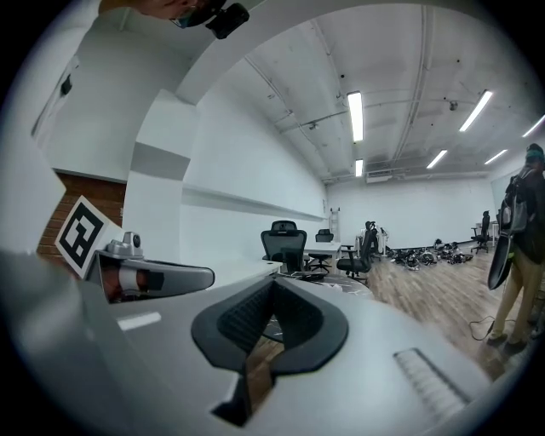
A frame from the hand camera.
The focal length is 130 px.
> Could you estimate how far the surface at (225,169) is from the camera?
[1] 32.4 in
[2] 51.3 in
[2]
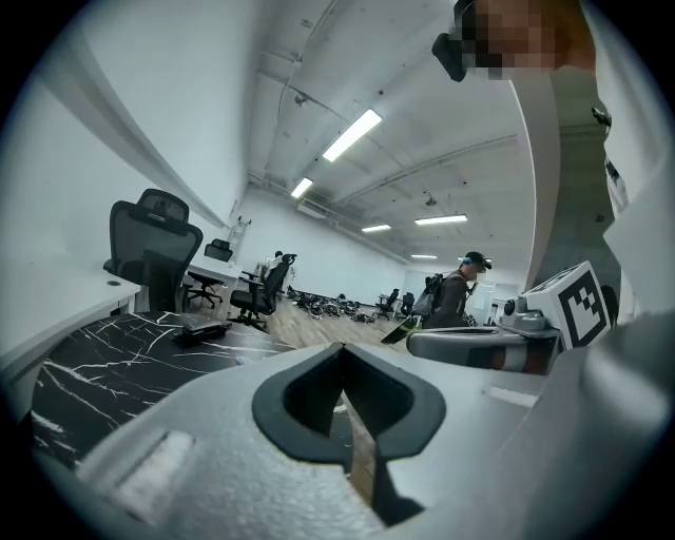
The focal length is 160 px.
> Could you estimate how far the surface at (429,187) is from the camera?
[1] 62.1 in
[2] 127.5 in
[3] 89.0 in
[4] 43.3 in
[2]
